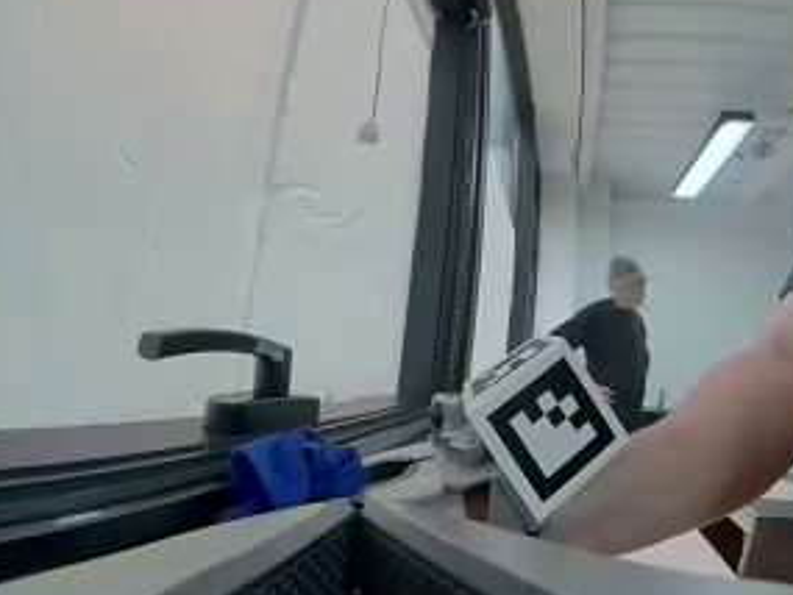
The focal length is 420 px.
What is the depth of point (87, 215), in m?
0.211
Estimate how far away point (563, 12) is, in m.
1.560
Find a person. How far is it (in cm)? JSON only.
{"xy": [613, 335], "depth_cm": 196.8}
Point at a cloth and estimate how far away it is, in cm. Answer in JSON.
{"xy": [293, 476], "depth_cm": 21.3}
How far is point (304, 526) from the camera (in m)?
0.091
